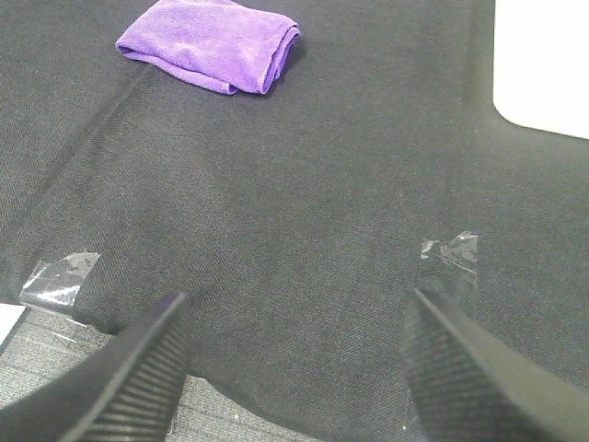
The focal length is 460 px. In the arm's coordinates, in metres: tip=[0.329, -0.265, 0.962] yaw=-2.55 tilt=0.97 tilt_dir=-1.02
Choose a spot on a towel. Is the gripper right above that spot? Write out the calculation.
Towel: at (213, 43)
Where the gripper would land: below the image
Gap right in the image ≈ -0.067 m
Gap up in the image ≈ 0.386 m
Image right, in the arm's axes = (cos(yaw), sin(yaw)) = (cos(-2.55), sin(-2.55)) = (-0.830, -0.558)
Image up, in the arm's axes = (-sin(yaw), cos(yaw)) = (0.558, -0.830)
Move = gap right × image right + gap up × image up = -0.067 × (-0.830, -0.558) + 0.386 × (0.558, -0.830) = (0.271, -0.283) m
New position = tip + move = (0.329, -0.265) + (0.271, -0.283) = (0.600, -0.548) m
Distance to move = √(0.271² + (-0.283)²) = 0.392 m
Lined up (within 0.02 m)? 0.392 ≥ 0.02, so no
